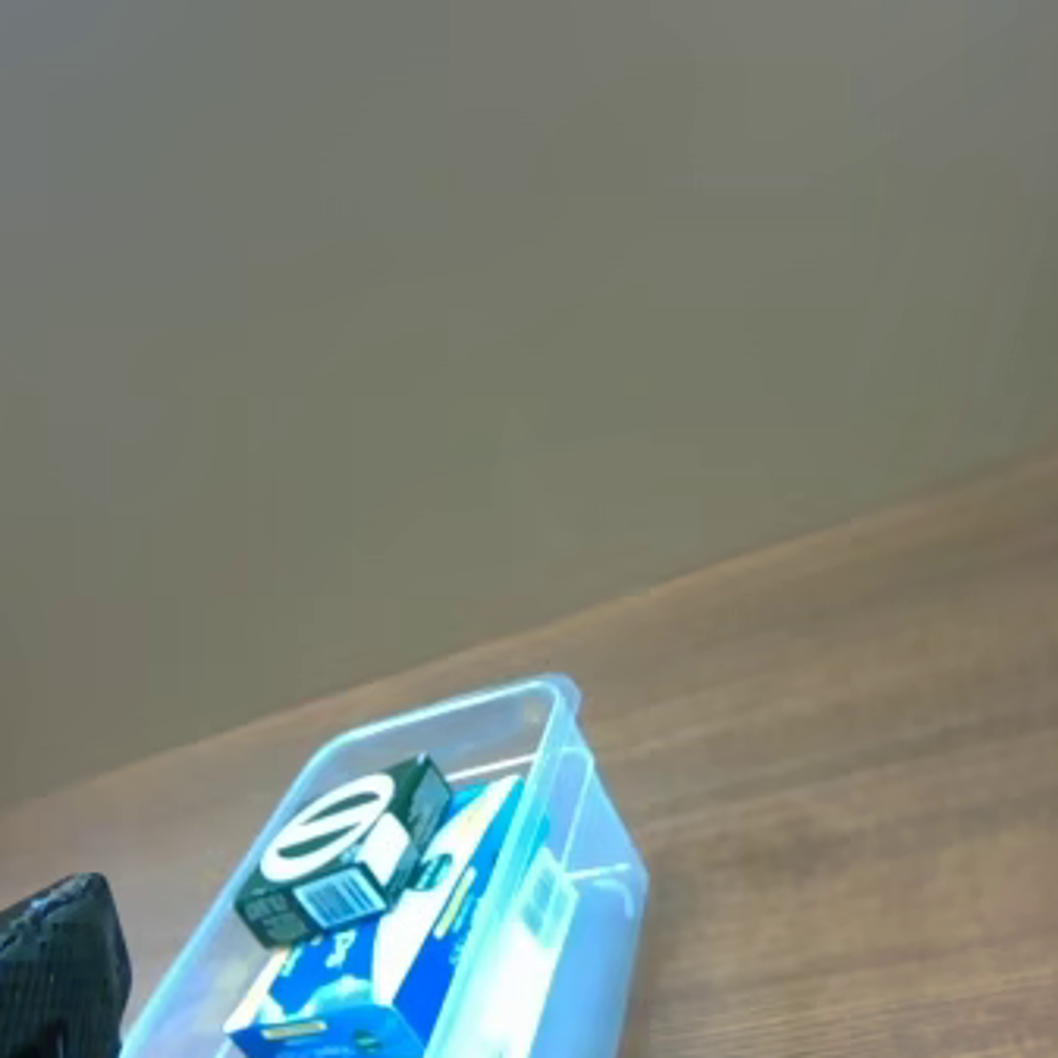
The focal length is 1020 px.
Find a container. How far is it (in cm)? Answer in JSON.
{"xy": [529, 1031], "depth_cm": 32.3}
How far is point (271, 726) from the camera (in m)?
0.753
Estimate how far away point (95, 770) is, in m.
0.819
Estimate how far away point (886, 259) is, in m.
0.571
